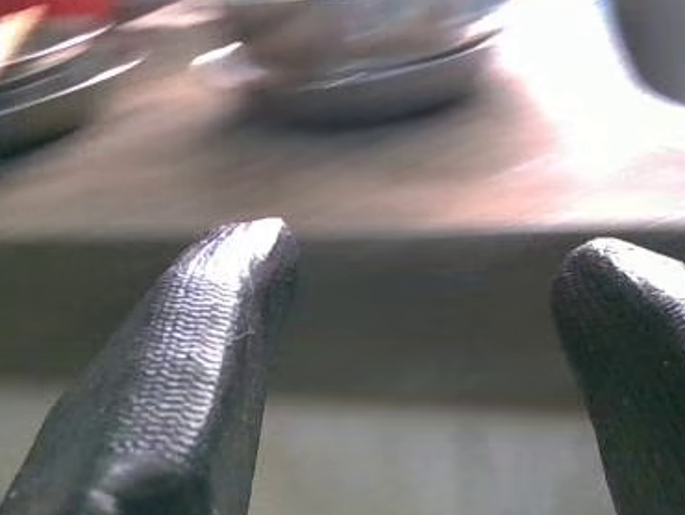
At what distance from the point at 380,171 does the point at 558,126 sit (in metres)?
0.08

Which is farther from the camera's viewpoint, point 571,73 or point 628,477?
point 571,73

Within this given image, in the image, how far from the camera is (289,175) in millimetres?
315

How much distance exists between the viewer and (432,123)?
34.7 cm

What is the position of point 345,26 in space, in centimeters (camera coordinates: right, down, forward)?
(0.2, -9.8, 30.9)

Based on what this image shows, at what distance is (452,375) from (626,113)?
143 millimetres

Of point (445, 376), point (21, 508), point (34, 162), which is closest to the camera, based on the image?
point (21, 508)

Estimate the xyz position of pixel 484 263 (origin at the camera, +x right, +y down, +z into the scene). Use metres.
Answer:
(0.048, 0.002, 0.252)

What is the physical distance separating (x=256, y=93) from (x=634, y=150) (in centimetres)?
16.9

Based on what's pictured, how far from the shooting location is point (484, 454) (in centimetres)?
32.5

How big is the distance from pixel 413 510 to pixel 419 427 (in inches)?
2.06

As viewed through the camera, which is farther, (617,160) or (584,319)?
(617,160)

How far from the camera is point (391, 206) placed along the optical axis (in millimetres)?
274

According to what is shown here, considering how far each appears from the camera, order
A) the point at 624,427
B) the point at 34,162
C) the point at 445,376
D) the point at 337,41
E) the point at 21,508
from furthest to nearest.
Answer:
the point at 34,162 → the point at 337,41 → the point at 445,376 → the point at 624,427 → the point at 21,508

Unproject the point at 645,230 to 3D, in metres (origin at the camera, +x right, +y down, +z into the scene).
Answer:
(0.096, -0.008, 0.232)

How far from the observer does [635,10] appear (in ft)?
1.95

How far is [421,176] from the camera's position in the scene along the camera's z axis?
0.29m

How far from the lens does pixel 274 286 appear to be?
0.304 feet

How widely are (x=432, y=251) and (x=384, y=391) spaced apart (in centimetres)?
6.5

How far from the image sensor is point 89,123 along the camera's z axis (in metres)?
0.43

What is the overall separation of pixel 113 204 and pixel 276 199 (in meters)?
0.07

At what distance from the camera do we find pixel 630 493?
0.262 feet

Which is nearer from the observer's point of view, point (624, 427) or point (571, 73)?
point (624, 427)
